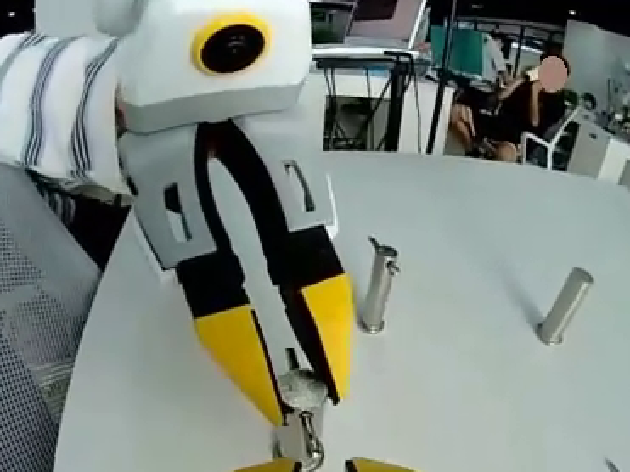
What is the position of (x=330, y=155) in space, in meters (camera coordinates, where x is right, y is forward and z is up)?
(0.024, 0.556, 0.126)

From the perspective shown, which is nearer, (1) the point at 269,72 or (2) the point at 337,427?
(1) the point at 269,72

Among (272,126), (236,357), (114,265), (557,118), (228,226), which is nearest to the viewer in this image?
(236,357)

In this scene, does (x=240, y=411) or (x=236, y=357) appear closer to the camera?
(x=236, y=357)

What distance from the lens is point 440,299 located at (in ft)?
0.903

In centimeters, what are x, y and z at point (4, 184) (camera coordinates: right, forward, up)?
(-24.6, 21.0, 5.7)

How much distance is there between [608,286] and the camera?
31.7cm

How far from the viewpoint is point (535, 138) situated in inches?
74.01

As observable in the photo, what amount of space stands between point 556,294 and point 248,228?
1.015ft

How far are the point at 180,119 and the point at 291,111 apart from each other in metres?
0.052

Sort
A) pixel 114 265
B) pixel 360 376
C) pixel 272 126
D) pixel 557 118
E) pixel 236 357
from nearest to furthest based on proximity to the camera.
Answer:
pixel 236 357 < pixel 272 126 < pixel 360 376 < pixel 114 265 < pixel 557 118

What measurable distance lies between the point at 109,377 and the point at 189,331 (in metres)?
0.065

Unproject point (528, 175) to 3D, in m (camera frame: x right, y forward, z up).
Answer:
(0.409, 0.609, 0.134)

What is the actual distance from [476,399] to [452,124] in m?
2.368

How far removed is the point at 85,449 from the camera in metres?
0.146

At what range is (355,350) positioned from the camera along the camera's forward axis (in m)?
0.226

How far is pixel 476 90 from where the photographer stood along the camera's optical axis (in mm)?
2124

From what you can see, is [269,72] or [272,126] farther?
[272,126]

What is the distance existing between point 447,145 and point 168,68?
2411 millimetres

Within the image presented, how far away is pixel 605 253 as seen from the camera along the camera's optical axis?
383 mm

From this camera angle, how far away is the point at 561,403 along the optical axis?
0.616 ft

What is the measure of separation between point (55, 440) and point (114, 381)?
70mm

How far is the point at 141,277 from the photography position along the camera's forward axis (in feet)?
0.926
